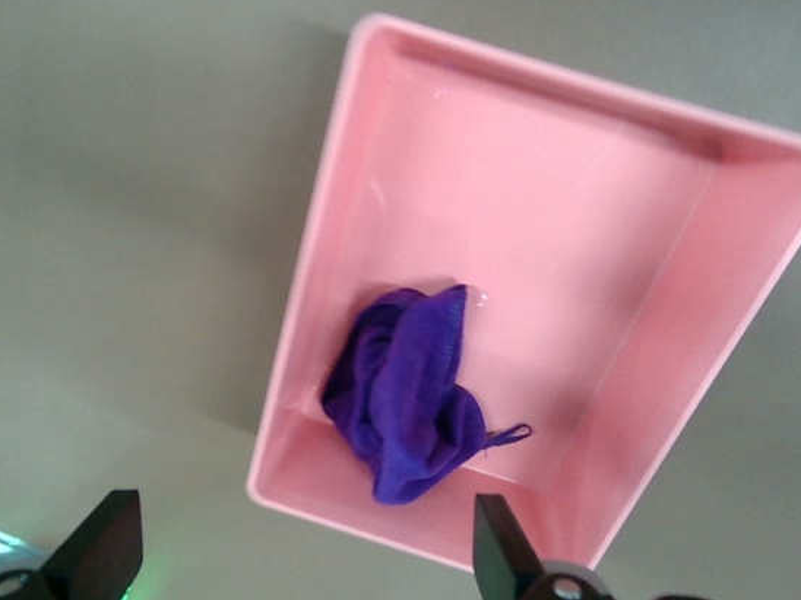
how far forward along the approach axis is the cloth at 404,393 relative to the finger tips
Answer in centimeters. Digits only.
21.2
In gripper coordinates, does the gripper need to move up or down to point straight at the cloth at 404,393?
down
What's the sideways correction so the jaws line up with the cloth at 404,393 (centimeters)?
right 4.8
